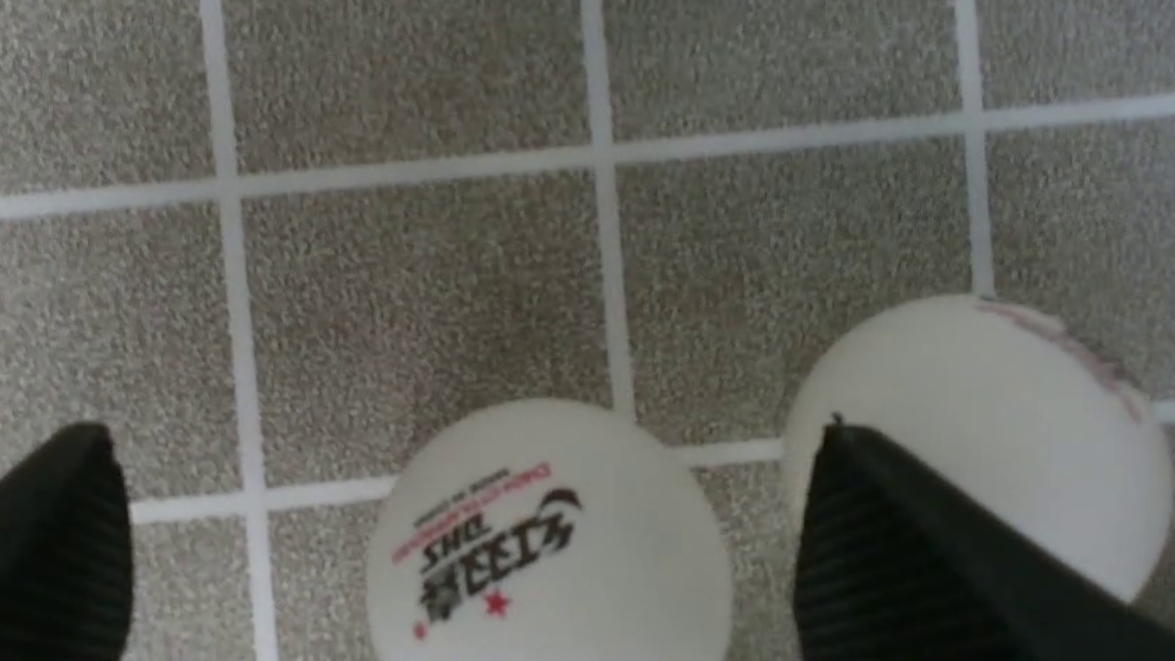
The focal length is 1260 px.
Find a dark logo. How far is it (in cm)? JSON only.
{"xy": [475, 554], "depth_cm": 12.5}
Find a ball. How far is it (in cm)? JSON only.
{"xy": [551, 579], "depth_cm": 12.3}
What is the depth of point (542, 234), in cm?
15.7
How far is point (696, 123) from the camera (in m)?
0.158
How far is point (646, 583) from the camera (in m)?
0.125
